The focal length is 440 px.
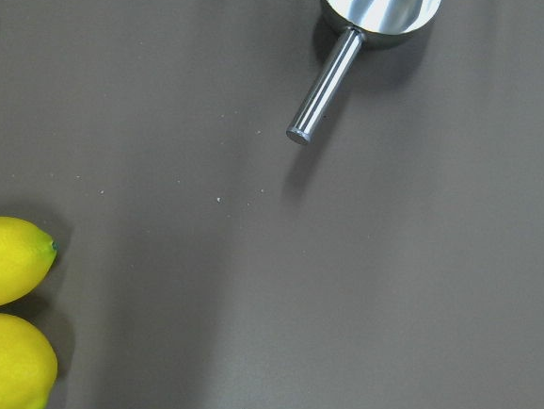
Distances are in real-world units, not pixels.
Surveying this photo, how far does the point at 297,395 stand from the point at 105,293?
0.591 ft

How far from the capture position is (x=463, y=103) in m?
0.37

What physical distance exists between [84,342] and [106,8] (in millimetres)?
286

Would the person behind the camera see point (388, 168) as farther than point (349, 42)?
Yes

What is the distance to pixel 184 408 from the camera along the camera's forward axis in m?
0.36

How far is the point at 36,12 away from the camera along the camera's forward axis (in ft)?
1.26

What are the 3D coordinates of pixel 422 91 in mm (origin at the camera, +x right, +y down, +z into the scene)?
(128, -96, 372)

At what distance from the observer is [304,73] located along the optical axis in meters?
0.38

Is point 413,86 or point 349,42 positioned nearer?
point 349,42

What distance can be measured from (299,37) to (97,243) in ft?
0.81

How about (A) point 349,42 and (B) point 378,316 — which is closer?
(A) point 349,42

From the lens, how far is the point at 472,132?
0.37 metres

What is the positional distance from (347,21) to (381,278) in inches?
8.06

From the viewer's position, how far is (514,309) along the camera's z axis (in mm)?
358

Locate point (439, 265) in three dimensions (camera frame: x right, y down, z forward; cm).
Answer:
(14.0, 5.1, 36.1)

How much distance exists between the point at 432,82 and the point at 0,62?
14.67 inches

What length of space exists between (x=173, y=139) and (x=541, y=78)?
32.0cm

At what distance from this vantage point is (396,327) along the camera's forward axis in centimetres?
35.8

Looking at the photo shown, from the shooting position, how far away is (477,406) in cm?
35.2

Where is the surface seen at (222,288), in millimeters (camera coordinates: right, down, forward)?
(-41, 70, 363)

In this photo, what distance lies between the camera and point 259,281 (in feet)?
1.19
